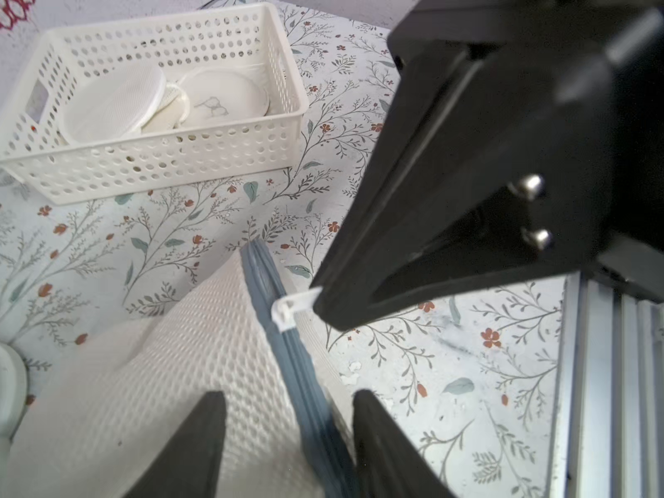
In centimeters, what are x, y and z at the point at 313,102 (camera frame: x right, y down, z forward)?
(-3.1, -21.5, 43.4)

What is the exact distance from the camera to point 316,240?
1.056 ft

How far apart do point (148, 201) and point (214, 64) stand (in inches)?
10.82

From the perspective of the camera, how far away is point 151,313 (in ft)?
0.85

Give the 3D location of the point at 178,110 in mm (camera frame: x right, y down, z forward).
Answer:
(-220, -186, 370)

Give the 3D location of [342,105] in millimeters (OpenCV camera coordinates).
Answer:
(13, -209, 435)

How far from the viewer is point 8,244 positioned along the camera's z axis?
0.27 metres

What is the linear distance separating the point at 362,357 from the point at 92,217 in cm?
34.2

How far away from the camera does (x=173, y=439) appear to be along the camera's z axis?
2.59 inches

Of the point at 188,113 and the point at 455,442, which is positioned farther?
the point at 188,113

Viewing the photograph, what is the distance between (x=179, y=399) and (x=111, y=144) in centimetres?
29.5

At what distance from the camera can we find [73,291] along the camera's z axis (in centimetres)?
25.8

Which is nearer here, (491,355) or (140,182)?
(491,355)

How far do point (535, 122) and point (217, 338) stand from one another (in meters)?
0.10

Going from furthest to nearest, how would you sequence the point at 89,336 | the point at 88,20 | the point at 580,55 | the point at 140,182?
the point at 88,20 → the point at 140,182 → the point at 89,336 → the point at 580,55

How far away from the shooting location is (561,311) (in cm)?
31.8

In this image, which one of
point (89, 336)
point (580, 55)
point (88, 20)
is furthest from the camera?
point (88, 20)

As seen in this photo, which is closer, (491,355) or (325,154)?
(491,355)

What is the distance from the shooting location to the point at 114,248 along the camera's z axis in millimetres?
285

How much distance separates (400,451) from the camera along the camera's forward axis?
0.07m

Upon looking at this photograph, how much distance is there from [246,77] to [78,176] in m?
0.29

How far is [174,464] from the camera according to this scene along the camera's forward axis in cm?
5.8

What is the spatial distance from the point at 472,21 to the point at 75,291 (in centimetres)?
36.7
